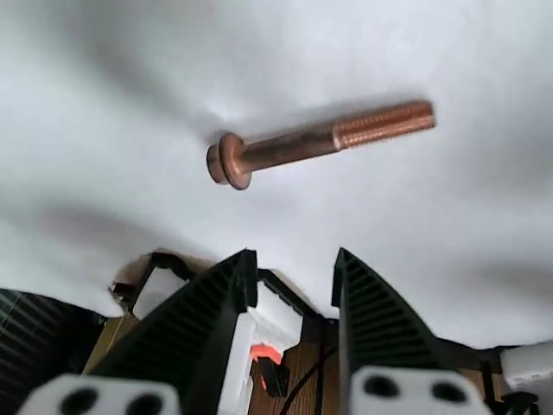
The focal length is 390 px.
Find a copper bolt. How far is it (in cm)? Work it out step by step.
Position in the image: (233, 159)
Endpoints: (207, 166), (430, 128)
Apparent size = √((430 − 207)² + (166 − 128)²) = 226 px
Actual size ≈ 7.7 cm
Distance = focal length × actual size / apparent size = 390 × 7.7 / 226 = 13.3 cm
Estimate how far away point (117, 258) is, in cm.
23.7
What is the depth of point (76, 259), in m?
0.249
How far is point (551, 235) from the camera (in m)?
0.153
